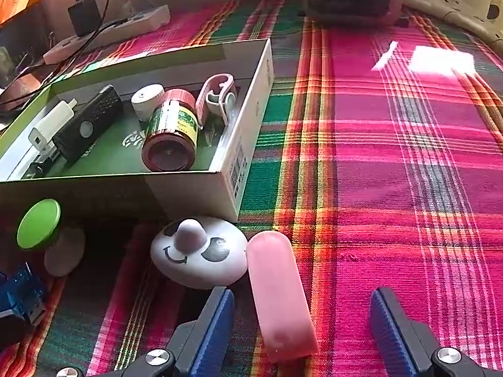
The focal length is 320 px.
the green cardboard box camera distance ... 137 millimetres
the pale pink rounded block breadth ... 18 millimetres
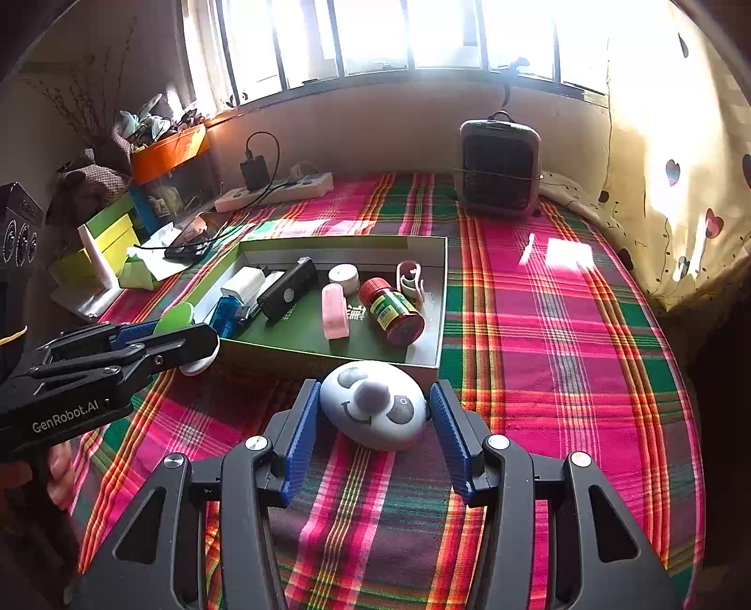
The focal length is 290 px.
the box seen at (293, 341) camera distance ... 236 millimetres
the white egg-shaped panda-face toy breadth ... 44 millimetres
